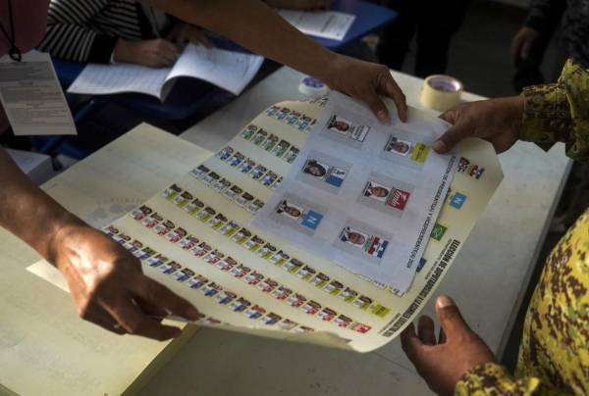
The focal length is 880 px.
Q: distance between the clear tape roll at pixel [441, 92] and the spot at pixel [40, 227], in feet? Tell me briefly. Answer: I'd say 3.2 feet.
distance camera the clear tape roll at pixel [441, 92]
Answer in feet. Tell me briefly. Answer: Approximately 5.9 feet.
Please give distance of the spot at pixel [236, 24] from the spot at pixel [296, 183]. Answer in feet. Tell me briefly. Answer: Roughly 1.0 feet.
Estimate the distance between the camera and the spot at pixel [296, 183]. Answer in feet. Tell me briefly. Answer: The spot at pixel [296, 183] sits about 4.4 feet away.
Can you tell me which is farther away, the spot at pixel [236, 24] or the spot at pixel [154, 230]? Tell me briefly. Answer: It's the spot at pixel [236, 24].
